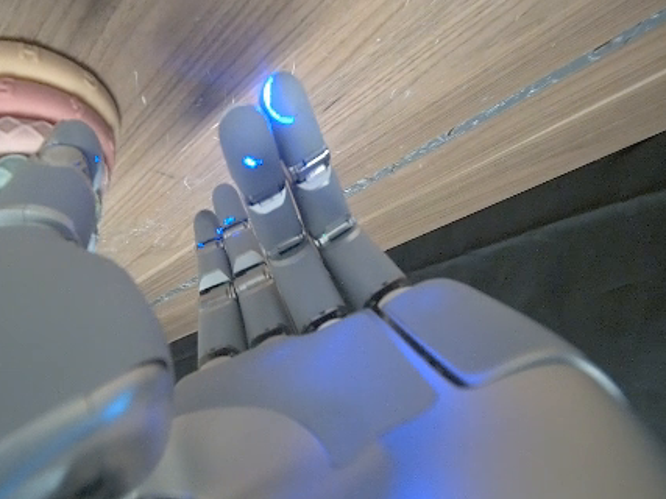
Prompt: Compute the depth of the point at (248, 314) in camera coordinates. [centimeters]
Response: 11.5 cm

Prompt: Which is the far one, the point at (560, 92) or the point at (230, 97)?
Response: The point at (560, 92)

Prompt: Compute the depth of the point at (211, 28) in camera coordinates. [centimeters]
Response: 17.8 cm

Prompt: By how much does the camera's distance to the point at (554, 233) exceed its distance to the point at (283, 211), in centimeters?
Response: 43.0 cm

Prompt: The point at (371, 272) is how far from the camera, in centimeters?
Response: 10.2 cm

